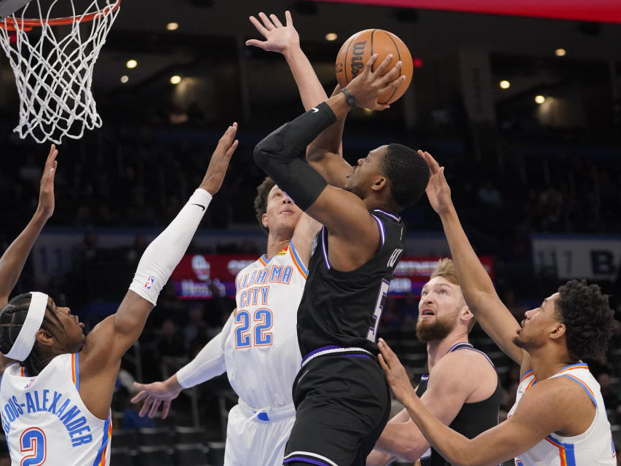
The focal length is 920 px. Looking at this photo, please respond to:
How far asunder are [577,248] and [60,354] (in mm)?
17390

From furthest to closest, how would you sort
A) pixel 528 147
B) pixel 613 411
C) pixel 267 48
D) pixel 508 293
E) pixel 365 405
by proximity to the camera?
pixel 528 147 > pixel 508 293 > pixel 613 411 > pixel 267 48 > pixel 365 405

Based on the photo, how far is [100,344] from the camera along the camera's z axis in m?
3.76

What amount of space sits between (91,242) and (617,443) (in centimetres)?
835

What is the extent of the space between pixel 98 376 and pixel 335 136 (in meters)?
1.56

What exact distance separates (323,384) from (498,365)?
455 inches

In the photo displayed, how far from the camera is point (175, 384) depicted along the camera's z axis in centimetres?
512

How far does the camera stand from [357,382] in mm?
3655

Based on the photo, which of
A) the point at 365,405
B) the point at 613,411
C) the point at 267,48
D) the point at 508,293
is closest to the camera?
the point at 365,405

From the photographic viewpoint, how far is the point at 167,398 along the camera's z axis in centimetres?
509

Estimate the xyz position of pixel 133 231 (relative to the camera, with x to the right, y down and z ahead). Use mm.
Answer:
(-3012, -31, 15617)

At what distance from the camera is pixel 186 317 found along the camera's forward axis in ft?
44.8

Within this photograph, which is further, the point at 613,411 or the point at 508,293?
the point at 508,293

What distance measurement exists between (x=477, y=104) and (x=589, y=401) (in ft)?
71.0

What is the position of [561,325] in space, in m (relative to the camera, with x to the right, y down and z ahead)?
(1.06, 0.39, 3.85)

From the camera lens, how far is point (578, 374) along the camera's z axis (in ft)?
12.3

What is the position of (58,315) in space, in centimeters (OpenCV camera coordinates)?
(-107, 35, 388)

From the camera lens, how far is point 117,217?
15877 millimetres

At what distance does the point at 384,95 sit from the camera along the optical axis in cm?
405

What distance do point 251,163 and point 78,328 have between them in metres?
15.3

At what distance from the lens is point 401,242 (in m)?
3.84

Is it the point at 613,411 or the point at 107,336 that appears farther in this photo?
the point at 613,411

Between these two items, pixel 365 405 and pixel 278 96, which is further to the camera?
pixel 278 96
